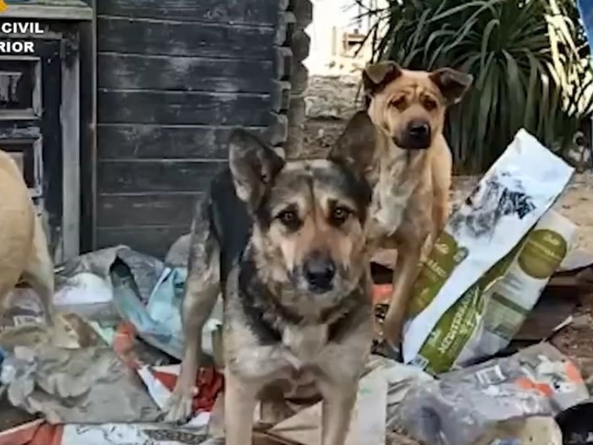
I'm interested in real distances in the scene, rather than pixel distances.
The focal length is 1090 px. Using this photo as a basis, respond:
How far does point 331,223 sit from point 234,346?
453 mm

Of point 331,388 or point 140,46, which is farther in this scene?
point 140,46

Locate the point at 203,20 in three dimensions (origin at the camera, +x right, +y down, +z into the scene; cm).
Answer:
(-45, -97, 522)

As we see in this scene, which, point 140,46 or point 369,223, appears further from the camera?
point 140,46

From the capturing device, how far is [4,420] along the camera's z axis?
11.9 feet

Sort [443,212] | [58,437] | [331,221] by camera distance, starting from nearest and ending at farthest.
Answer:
[331,221]
[58,437]
[443,212]

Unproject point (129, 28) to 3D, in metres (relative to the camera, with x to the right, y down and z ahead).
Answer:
(-0.78, -0.91, 5.08)

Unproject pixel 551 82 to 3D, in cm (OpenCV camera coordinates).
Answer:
(200, -109, 858)

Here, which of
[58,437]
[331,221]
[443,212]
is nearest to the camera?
[331,221]

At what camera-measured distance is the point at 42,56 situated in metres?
4.83

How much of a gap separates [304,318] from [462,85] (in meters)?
1.88

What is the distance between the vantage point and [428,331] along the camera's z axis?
4.15m

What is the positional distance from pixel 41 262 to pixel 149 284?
3.31 feet

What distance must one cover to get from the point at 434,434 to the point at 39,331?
156 centimetres

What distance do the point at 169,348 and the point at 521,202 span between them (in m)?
1.43

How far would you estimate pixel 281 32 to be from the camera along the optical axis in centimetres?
537

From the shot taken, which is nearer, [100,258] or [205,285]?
[205,285]

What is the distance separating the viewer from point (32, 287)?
154 inches

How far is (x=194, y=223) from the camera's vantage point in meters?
3.95

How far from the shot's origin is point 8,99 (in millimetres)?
4817

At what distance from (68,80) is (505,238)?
2101 millimetres

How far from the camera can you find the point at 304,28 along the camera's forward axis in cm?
578

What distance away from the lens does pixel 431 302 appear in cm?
422
